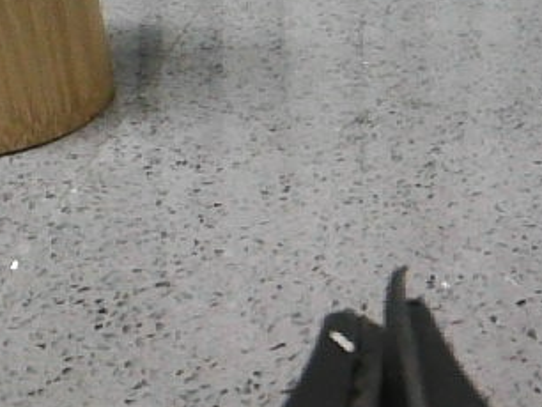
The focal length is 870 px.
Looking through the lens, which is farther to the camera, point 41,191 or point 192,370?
point 41,191

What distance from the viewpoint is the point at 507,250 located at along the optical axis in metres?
0.237

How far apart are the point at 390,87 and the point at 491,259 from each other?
4.14 inches

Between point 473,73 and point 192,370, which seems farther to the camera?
point 473,73

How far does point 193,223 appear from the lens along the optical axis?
0.257m

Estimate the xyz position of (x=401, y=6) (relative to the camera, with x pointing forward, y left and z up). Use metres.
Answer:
(0.385, -0.058, 0.089)

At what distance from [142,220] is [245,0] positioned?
17.2 cm

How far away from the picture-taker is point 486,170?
0.887ft

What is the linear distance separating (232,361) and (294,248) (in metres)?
0.044

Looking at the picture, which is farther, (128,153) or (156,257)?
(128,153)

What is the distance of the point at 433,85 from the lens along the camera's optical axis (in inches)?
12.59

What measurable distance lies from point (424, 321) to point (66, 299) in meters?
0.144

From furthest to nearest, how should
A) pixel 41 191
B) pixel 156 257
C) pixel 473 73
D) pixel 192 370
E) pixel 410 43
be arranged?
pixel 410 43 > pixel 473 73 > pixel 41 191 > pixel 156 257 > pixel 192 370

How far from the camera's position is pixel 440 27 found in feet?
1.194

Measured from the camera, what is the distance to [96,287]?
0.776ft

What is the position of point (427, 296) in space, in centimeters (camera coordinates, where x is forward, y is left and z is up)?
(22.4, -4.0, -2.4)

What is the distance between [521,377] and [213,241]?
0.094 meters

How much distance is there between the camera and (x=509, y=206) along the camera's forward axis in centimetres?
25.3

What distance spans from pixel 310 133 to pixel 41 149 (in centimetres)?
8.8

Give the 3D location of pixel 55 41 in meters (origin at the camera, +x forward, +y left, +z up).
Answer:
(0.286, 0.068, 0.052)

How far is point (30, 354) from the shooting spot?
218 mm

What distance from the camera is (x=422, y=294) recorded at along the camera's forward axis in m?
0.225

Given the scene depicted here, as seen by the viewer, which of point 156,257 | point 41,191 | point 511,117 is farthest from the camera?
point 511,117
